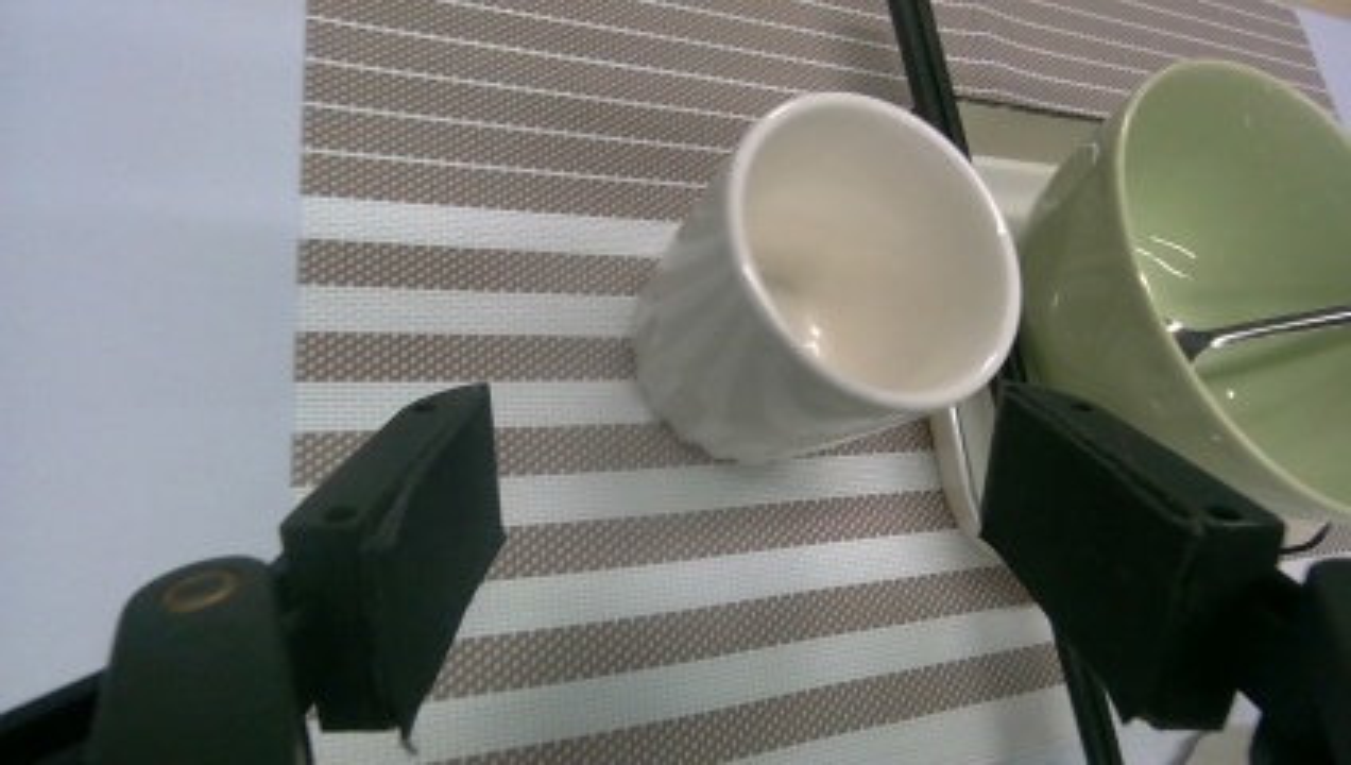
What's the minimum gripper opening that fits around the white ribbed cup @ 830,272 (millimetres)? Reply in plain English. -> From the image, the width of the white ribbed cup @ 830,272 is estimated at 58 millimetres.
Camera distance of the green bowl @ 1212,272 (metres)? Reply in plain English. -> The distance between the lens and the green bowl @ 1212,272 is 0.223 metres.
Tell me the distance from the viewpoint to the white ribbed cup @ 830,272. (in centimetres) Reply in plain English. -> The distance between the lens and the white ribbed cup @ 830,272 is 17.5 centimetres.
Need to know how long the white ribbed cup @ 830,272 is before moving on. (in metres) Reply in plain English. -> The overall length of the white ribbed cup @ 830,272 works out to 0.082 metres.
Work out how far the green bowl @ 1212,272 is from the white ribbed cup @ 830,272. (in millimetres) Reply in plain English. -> The segment joining the green bowl @ 1212,272 and the white ribbed cup @ 830,272 has a length of 144 millimetres.
